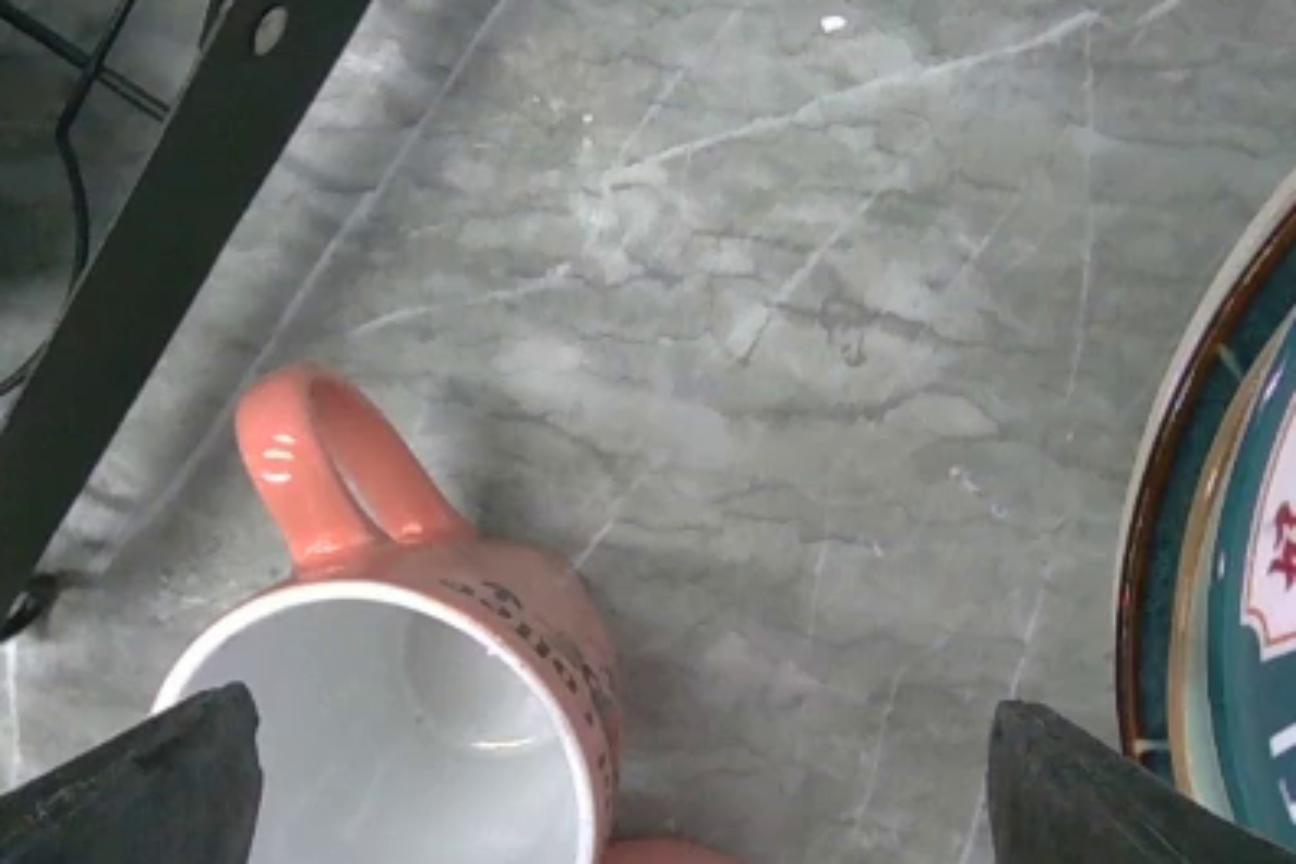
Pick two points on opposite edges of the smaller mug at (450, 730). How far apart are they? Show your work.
Physical span ≈ 6.4 cm
Edge pixels: (183, 657), (612, 774)
Span in the image = sqrt((612 - 183)^2 + (774 - 657)^2) = 445 px
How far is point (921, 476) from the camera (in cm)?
27.5
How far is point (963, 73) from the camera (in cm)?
25.9
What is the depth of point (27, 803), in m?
0.11
